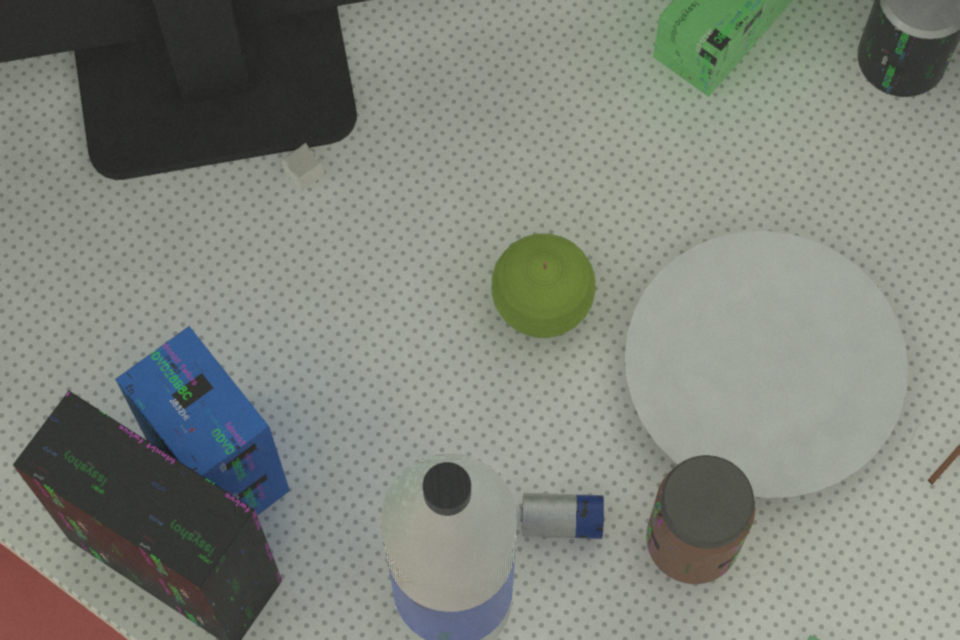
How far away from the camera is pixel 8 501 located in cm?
159.0

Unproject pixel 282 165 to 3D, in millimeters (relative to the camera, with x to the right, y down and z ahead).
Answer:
(-160, -125, 1688)

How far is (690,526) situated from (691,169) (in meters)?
0.35

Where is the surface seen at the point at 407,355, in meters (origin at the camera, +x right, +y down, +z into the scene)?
(-0.057, 0.028, 1.631)

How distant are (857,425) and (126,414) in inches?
22.22

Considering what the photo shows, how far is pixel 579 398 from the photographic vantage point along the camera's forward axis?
161.8 centimetres

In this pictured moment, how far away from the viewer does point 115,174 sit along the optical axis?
5.495ft

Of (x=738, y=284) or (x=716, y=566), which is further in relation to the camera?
(x=738, y=284)

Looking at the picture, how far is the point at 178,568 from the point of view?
1363 mm

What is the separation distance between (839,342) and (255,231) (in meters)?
0.47

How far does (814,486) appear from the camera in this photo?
5.151ft

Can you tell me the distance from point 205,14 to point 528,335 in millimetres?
347

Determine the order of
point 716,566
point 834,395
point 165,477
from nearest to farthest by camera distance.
point 165,477 → point 716,566 → point 834,395

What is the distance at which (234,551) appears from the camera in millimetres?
1388

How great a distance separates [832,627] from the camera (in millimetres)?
1555

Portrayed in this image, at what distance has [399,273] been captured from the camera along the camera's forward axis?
1.66 metres

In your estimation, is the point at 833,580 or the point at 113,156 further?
the point at 113,156

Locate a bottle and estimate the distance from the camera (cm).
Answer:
[450,548], 130.7 cm
